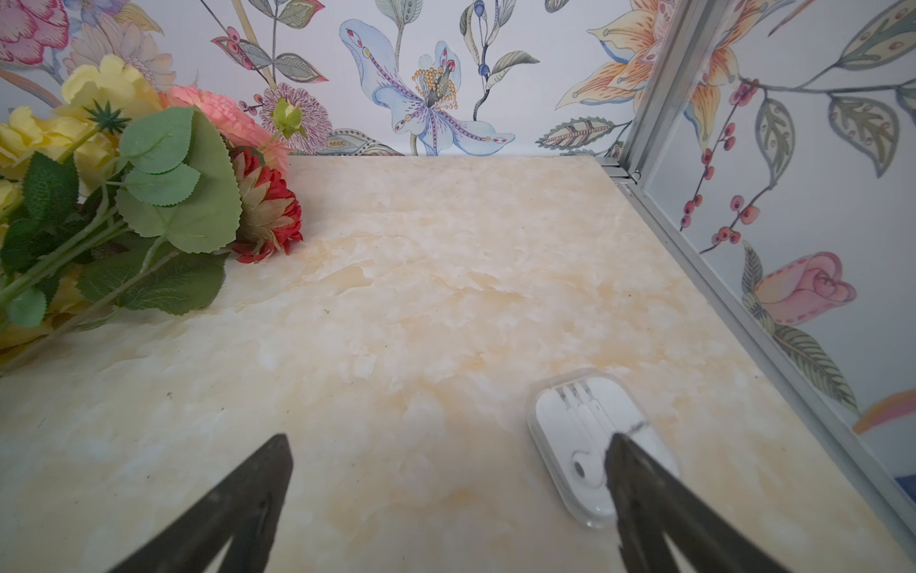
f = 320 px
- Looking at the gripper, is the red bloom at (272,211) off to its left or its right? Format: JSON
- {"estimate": "left"}
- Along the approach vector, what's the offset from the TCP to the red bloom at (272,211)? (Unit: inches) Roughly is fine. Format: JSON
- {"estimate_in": 8}
